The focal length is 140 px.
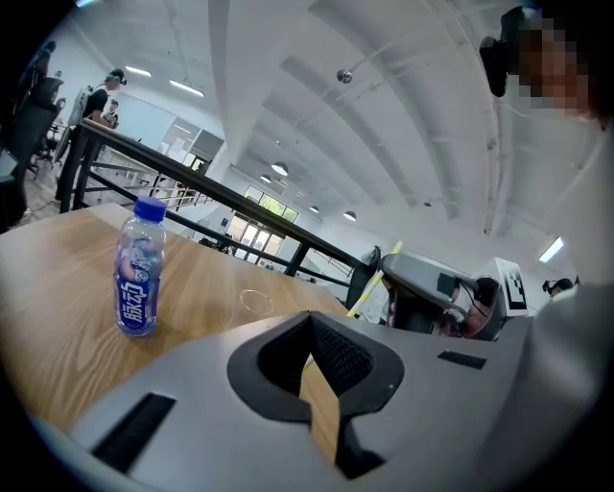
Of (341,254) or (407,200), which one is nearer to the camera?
(341,254)

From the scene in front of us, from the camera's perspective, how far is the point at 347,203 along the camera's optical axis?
6.538m

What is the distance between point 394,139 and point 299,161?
11.871 feet

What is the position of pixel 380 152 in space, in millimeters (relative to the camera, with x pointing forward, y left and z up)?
(3184, -1880, 2416)

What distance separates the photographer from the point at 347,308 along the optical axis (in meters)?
0.813

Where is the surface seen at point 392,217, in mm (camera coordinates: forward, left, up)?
(5382, -3447, 1106)

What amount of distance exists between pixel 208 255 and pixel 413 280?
0.630 m

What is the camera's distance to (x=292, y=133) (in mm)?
3843

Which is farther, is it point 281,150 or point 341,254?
point 281,150

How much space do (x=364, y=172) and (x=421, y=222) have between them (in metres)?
2.804

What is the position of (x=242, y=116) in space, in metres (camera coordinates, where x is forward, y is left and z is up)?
(2.495, 1.509, 2.923)

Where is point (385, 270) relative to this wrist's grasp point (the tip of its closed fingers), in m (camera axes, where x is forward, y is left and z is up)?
(0.041, -0.078, 0.024)

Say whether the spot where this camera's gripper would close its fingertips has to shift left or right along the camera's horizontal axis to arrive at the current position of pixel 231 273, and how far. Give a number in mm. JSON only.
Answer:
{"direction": "left", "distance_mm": 292}

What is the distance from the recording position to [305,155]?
4.711m

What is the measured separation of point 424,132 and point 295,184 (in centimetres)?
561.8

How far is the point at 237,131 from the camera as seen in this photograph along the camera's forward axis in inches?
119.15

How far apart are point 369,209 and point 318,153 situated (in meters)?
3.271

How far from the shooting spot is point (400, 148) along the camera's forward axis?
271.4 cm

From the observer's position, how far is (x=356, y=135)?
3.000 m

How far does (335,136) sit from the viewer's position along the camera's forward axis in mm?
3399

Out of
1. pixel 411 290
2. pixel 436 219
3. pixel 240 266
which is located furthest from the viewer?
pixel 436 219

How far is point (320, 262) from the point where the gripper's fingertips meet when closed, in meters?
6.501

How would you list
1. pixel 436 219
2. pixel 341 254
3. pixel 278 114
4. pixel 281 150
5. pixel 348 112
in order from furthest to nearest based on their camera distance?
pixel 281 150, pixel 436 219, pixel 278 114, pixel 348 112, pixel 341 254

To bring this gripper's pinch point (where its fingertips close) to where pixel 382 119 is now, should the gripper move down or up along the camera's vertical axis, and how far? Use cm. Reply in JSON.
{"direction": "up", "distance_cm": 268.2}

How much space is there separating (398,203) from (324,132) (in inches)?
141.71

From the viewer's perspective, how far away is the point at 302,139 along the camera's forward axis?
13.058 ft

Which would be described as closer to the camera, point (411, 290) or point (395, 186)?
point (411, 290)
